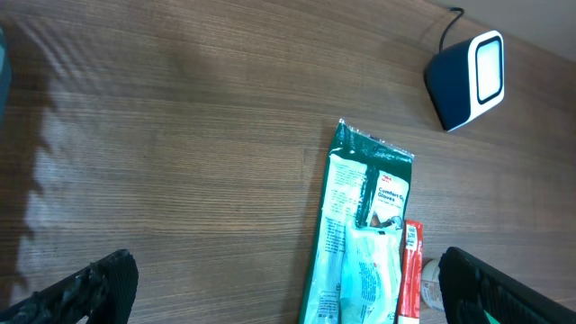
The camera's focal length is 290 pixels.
gripper tip distance to the teal foil pouch at column 369, row 166	29.7 cm
